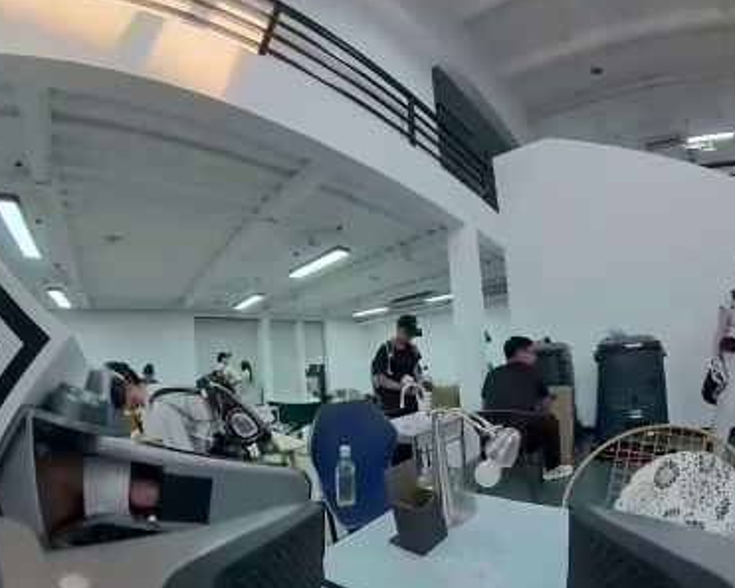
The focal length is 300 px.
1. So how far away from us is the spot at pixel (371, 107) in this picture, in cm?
249.1 cm.
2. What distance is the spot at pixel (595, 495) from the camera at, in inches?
Around 47.8 in.
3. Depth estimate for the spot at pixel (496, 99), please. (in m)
About 4.164 m.
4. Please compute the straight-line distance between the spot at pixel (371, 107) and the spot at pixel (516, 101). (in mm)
About 3759 mm.
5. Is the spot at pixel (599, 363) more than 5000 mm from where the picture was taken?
nope
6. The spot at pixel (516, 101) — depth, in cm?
463.6 cm or so.
